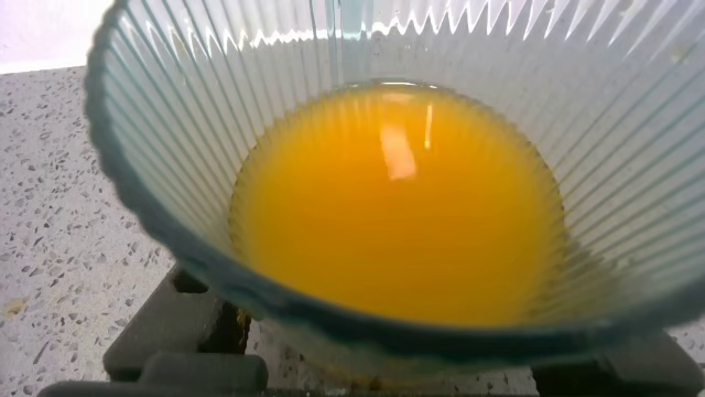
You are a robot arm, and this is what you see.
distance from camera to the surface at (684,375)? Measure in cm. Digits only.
6.3
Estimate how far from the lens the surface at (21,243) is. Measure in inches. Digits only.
5.8
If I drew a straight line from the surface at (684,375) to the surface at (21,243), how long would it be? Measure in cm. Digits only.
21.3
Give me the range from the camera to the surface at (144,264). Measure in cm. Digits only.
14.1
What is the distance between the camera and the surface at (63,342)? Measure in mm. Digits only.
126
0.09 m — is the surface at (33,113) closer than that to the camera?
No.
